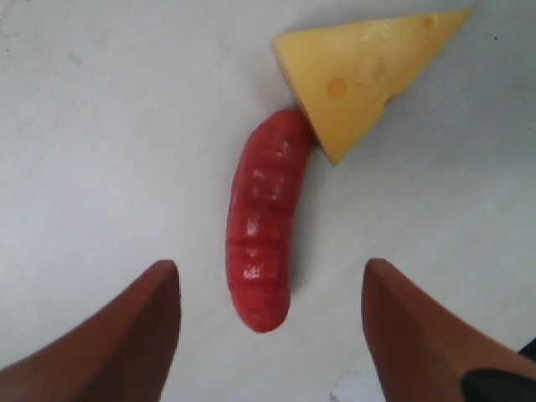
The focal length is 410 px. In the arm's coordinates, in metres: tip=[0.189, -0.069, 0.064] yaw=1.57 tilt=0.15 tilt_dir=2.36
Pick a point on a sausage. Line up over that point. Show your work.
Sausage: at (264, 226)
Spot straight below the gripper: (258, 237)
Offset right in the image ~ 0.002 m
Offset up in the image ~ 0.005 m
Image right, in the arm's axes = (cos(yaw), sin(yaw)) = (cos(1.57), sin(1.57)) = (0.001, 1.000)
Image up, in the arm's axes = (-sin(yaw), cos(yaw)) = (-1.000, 0.001)
Move = offset right * image right + offset up * image up = 0.002 * (0.001, 1.000) + 0.005 * (-1.000, 0.001) = (-0.005, 0.002) m
Goal = tip + move = (0.189, -0.069) + (-0.005, 0.002) = (0.184, -0.067) m
Length of the move = sqrt((-0.005)**2 + 0.002**2) = 0.005 m
Lined up already (within 0.02 m)? 0.005 < 0.02, so yes
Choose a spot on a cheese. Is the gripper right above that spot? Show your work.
Cheese: at (359, 75)
Spot straight below the gripper: (258, 237)
Offset right in the image ~ 0.035 m
Offset up in the image ~ 0.062 m
Image right, in the arm's axes = (cos(yaw), sin(yaw)) = (cos(1.57), sin(1.57)) = (0.001, 1.000)
Image up, in the arm's axes = (-sin(yaw), cos(yaw)) = (-1.000, 0.001)
Move = offset right * image right + offset up * image up = 0.035 * (0.001, 1.000) + 0.062 * (-1.000, 0.001) = (-0.062, 0.035) m
Goal = tip + move = (0.189, -0.069) + (-0.062, 0.035) = (0.127, -0.034) m
Length of the move = sqrt((-0.062)**2 + 0.035**2) = 0.071 m
Lined up (within 0.02 m)? 0.071 >= 0.02, so no
